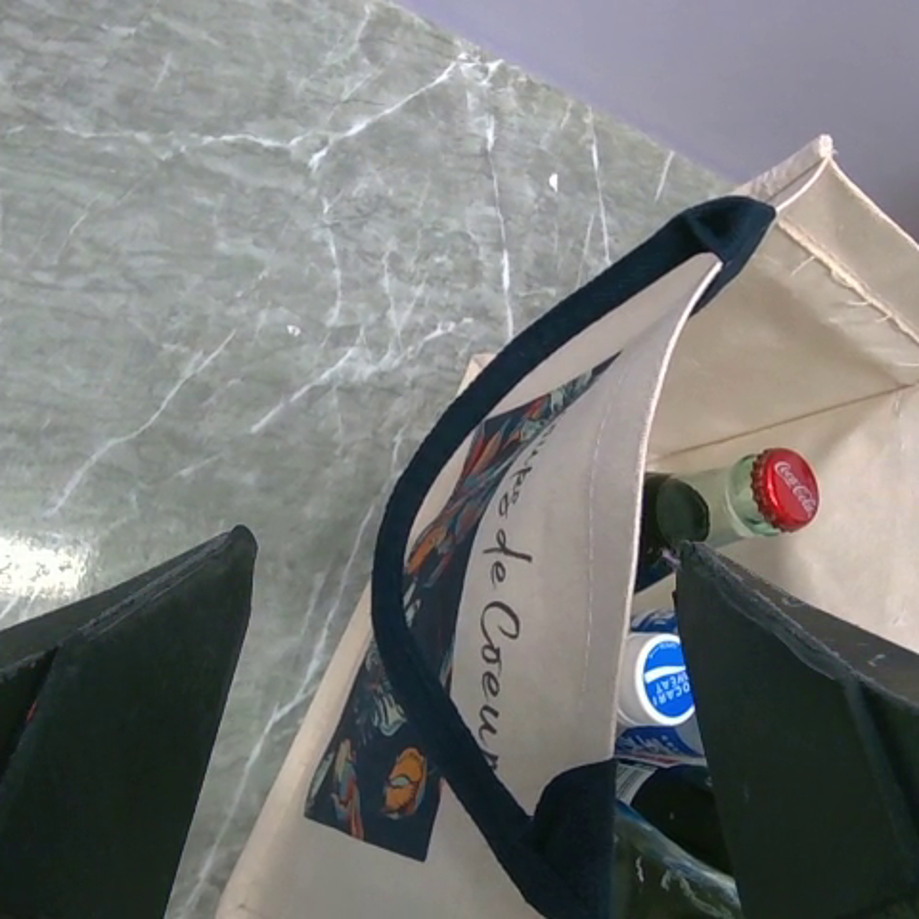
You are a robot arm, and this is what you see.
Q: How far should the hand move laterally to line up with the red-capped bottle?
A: right by 9.2 cm
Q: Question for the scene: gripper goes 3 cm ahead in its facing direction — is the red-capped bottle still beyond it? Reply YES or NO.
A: YES
